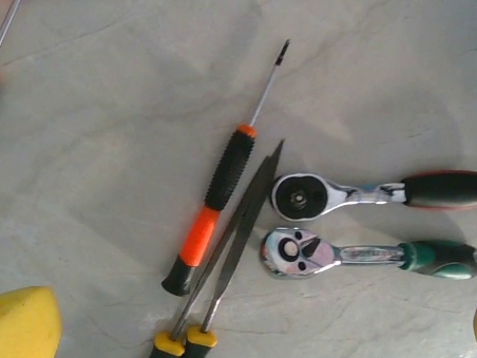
**Question:** Which way is the black-handled ratchet at (386, 192) from the fingertips, left or right, and how far? Reply in plain English.
**Answer:** In the left-right direction, the black-handled ratchet at (386, 192) is displaced from the claw by 7.2 centimeters right.

**Question:** Still short of the orange-and-black screwdriver at (217, 209) after the jaws advance 4.8 centimeters straight ahead?
**Answer:** yep

**Question:** Side offset from my fingertips to the orange-and-black screwdriver at (217, 209)? Reply in plain English.
**Answer:** Taken left-right from the claw, the orange-and-black screwdriver at (217, 209) is located 2.5 centimeters left.

**Question:** How far should the end effector advance along its axis to be level with the green-handled ratchet at (370, 257)? Reply in plain English.
**Answer:** In the gripper's forward direction, the gap from the tips to the green-handled ratchet at (370, 257) measures 12.2 centimeters.

**Question:** Could you tell me how far to the left or right the green-handled ratchet at (370, 257) is from the fingers? Reply in plain English.
**Answer:** The arm's lateral step to align the jaws with the green-handled ratchet at (370, 257) is 6.2 centimeters right.

**Question:** How far forward of the tool tip is the black-handled ratchet at (386, 192), along the tool axis? Reply in plain English.
**Answer:** Looking down the gripper's axis, the fingertips are behind the black-handled ratchet at (386, 192) by 14.2 centimeters.

